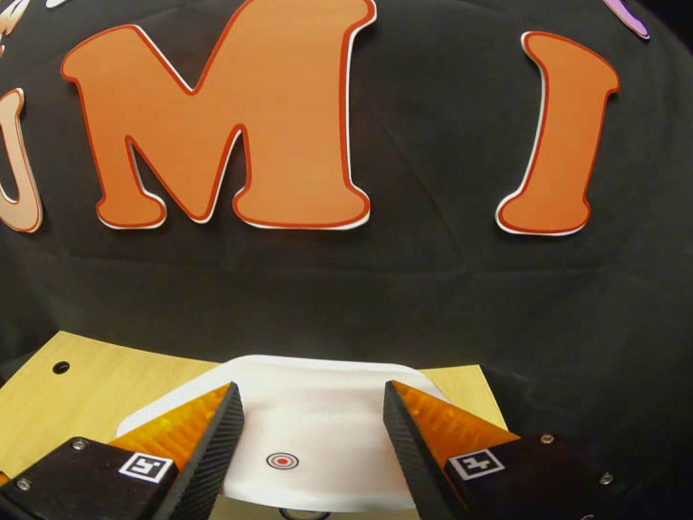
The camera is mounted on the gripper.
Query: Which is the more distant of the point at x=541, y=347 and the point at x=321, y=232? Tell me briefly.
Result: The point at x=541, y=347 lies farther out.
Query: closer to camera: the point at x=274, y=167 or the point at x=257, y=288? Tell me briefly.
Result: The point at x=274, y=167, it seems.
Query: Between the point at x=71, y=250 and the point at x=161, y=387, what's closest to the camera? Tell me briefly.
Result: The point at x=71, y=250 is nearer the lens.
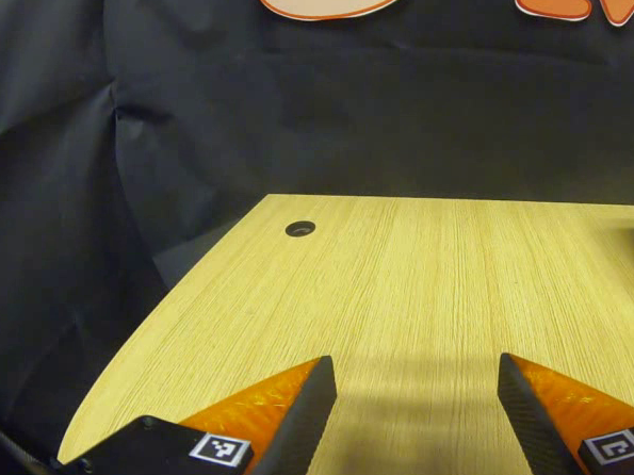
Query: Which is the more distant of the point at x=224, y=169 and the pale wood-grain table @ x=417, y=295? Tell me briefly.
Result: The point at x=224, y=169 lies farther out.
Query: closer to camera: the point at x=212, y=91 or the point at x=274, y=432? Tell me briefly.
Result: The point at x=274, y=432, it seems.
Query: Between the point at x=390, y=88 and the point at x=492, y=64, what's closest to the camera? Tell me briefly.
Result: The point at x=492, y=64 is nearer the lens.
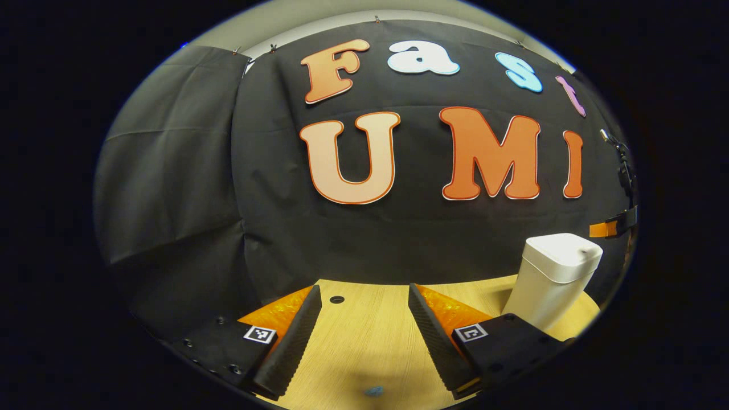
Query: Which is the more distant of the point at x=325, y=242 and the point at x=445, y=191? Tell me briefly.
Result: The point at x=325, y=242 lies farther out.
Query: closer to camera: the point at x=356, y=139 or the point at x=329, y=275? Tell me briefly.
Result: The point at x=356, y=139, it seems.
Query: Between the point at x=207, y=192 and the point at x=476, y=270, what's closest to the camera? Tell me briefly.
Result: The point at x=207, y=192 is nearer the lens.
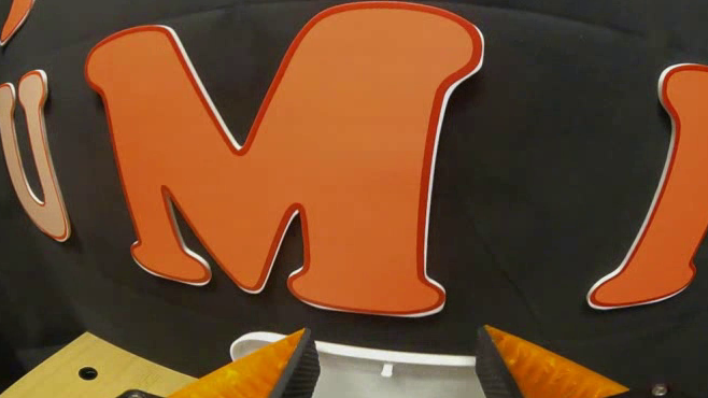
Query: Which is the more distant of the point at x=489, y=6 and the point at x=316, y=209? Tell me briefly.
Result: The point at x=316, y=209 lies farther out.
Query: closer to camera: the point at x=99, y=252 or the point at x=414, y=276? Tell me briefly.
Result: The point at x=414, y=276, it seems.
